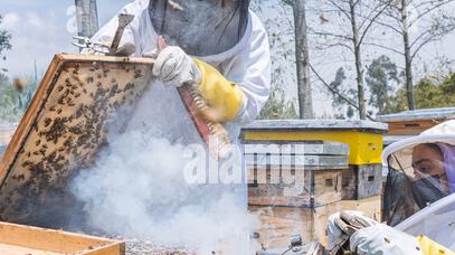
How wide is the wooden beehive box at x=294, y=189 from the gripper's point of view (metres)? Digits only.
0.41
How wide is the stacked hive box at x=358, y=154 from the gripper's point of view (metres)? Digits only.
0.44
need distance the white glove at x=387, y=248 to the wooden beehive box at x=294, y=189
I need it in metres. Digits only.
0.92
